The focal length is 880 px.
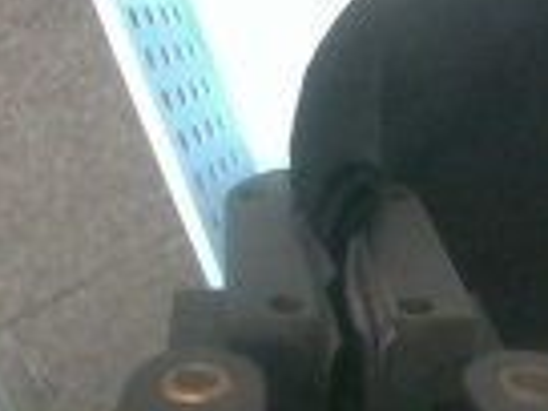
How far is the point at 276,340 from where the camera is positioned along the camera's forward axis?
82 millimetres

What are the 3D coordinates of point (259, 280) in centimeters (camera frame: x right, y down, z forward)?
(-0.2, 0.8, 8.9)

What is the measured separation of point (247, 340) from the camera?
82 mm

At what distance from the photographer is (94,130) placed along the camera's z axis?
1089mm

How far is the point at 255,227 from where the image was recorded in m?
0.102

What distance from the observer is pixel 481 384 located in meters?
0.073

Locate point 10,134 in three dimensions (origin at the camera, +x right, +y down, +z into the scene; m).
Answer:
(-0.338, -0.090, 1.102)

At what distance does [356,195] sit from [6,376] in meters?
1.152

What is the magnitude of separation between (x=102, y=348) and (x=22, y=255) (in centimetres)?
16.2

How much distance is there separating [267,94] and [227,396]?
0.963 ft

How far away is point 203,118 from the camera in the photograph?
327 mm

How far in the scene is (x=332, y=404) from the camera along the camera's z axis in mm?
88

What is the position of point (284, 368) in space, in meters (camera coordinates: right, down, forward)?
(0.001, 0.015, 0.082)

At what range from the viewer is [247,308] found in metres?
0.084

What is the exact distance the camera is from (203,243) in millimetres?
292

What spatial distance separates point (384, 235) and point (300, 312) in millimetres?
18
